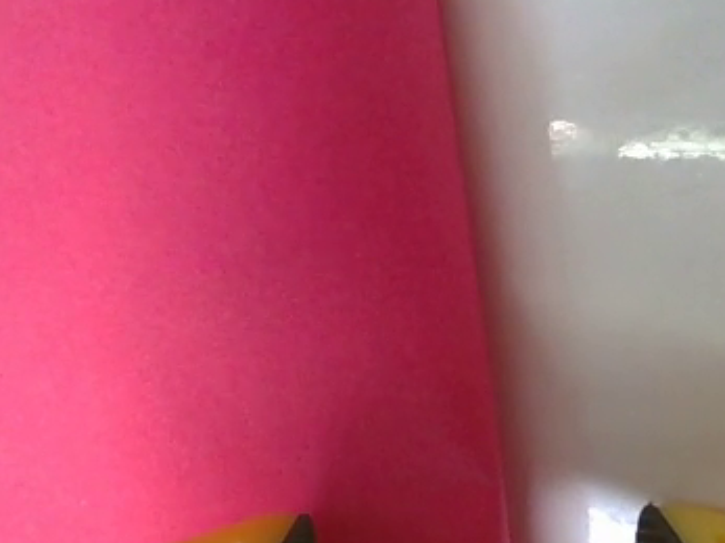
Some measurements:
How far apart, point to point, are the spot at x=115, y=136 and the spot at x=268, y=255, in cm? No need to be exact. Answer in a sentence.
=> Going straight from the spot at x=115, y=136 to the spot at x=268, y=255 covers 2 centimetres.
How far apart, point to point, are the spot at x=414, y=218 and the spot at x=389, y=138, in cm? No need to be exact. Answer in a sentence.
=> Going straight from the spot at x=414, y=218 to the spot at x=389, y=138 covers 1 centimetre.
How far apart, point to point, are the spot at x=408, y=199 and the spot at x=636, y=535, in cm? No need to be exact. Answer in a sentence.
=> Going straight from the spot at x=408, y=199 to the spot at x=636, y=535 covers 5 centimetres.
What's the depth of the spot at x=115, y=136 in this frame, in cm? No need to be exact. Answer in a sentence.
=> The spot at x=115, y=136 appears at a camera distance of 10 centimetres.
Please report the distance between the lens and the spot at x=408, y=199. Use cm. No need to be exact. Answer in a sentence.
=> Along the camera's viewing axis, the spot at x=408, y=199 is 9 centimetres out.
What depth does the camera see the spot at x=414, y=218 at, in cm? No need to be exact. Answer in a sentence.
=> The camera's distance to the spot at x=414, y=218 comes out to 9 centimetres.
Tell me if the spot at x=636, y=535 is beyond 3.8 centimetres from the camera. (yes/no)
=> yes
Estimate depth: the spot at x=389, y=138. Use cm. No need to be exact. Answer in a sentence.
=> The z-distance from the camera to the spot at x=389, y=138 is 9 centimetres.
